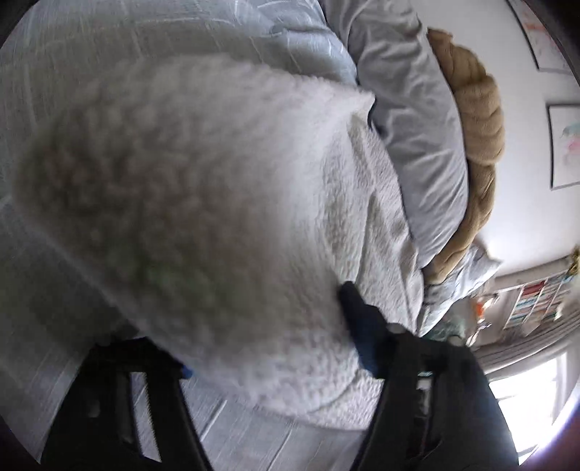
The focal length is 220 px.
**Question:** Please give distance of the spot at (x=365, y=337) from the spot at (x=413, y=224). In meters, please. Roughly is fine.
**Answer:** Approximately 0.40 meters

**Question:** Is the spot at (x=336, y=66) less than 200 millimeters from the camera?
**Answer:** No

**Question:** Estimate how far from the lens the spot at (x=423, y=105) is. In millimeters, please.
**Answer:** Approximately 316 millimeters

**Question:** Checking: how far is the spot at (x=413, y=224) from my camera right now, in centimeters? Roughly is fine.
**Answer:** Approximately 40 centimeters

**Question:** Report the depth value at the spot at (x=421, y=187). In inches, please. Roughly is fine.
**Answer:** Approximately 15 inches

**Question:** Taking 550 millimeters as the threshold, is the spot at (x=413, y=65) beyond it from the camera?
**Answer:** No

